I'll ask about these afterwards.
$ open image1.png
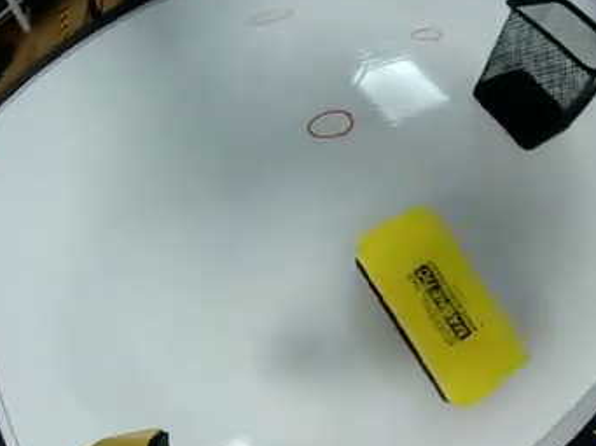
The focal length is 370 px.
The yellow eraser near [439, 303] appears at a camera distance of 0.18 m.
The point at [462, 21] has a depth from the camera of 0.32 m.
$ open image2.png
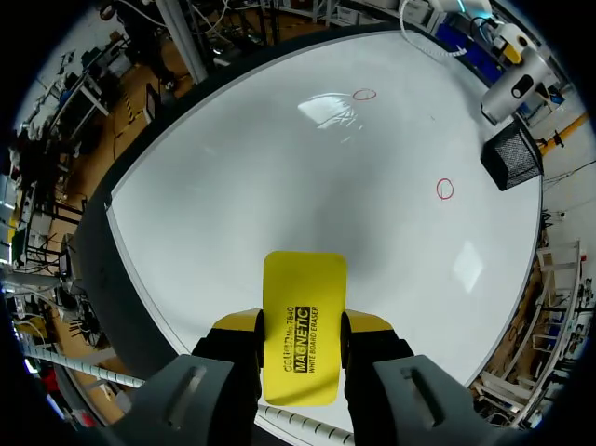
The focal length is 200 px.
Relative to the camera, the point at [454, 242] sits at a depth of 0.18 m.
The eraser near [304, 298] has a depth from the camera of 0.10 m.
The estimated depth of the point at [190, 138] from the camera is 0.20 m.
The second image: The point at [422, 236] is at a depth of 0.18 m.
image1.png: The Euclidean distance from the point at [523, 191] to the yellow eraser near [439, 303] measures 0.12 m.
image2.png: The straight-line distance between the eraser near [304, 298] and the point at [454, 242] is 0.19 m.
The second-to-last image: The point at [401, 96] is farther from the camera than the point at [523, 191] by 0.04 m.
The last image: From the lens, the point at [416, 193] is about 0.19 m away.
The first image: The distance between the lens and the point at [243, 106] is 0.28 m.
